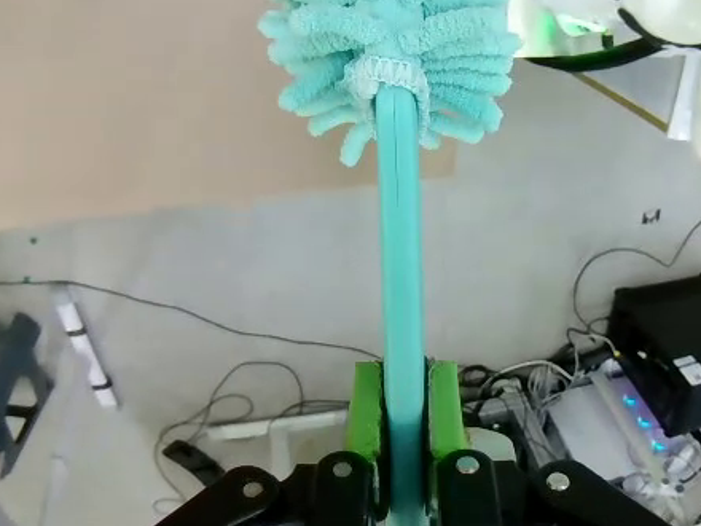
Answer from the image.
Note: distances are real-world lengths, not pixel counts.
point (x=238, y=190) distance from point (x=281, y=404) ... 1.47 meters
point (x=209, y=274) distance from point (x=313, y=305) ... 0.31 meters
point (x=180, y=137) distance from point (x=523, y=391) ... 1.67 meters
